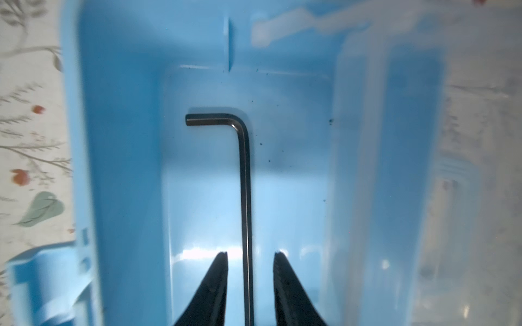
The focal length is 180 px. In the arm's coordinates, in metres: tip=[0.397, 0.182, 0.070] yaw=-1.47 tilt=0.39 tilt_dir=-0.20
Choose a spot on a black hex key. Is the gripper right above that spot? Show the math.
Black hex key: pixel (245, 174)
Going straight down, the gripper lands at: (241, 217)
Error right in the image ~ 0.003 m
Error up in the image ~ 0.034 m
Image right, in the arm's axes = (cos(yaw), sin(yaw)) = (cos(-1.47), sin(-1.47)) = (0.101, -0.995)
Image up, in the arm's axes = (-sin(yaw), cos(yaw)) = (0.995, 0.101)
Move = error right * image right + error up * image up = 0.003 * (0.101, -0.995) + 0.034 * (0.995, 0.101) = (0.034, 0.000) m
New position = tip + move = (0.397, 0.182) + (0.034, 0.000) = (0.431, 0.182) m
Length of the move = sqrt(0.034**2 + 0.000**2) = 0.034 m
Lined up (within 0.02 m)? 0.034 >= 0.02, so no
